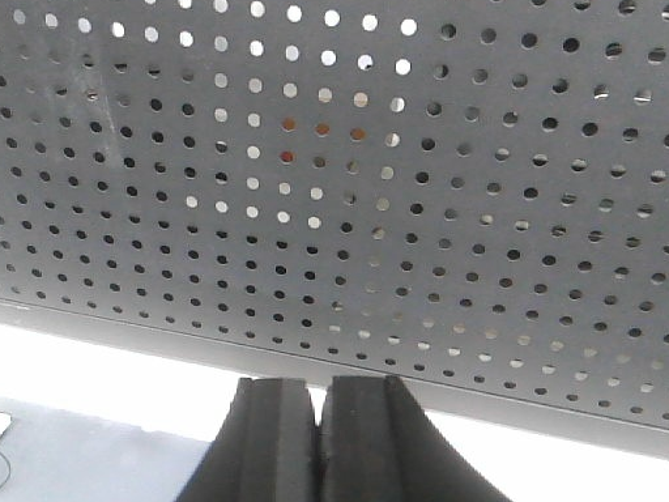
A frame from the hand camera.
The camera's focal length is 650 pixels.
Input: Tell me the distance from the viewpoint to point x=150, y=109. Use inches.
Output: 12.1 in
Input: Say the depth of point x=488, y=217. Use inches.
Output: 11.8 in
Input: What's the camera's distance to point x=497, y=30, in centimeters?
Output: 25.7 cm
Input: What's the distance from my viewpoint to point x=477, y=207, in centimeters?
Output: 29.4 cm
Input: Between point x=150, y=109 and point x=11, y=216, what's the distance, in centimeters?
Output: 11.7 cm
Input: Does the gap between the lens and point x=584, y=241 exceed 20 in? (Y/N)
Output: N
